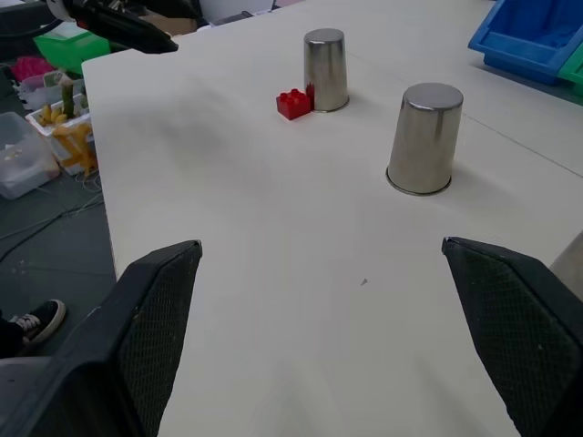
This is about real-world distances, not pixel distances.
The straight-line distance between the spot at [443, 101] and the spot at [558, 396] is 25.2 cm.
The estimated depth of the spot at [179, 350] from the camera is 8.4 cm.
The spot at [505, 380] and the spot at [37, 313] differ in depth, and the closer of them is the spot at [505, 380].
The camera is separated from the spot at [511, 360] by 7.3 cm.
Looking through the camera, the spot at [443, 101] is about 27.0 cm away.
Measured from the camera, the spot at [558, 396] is 6.1 cm away.
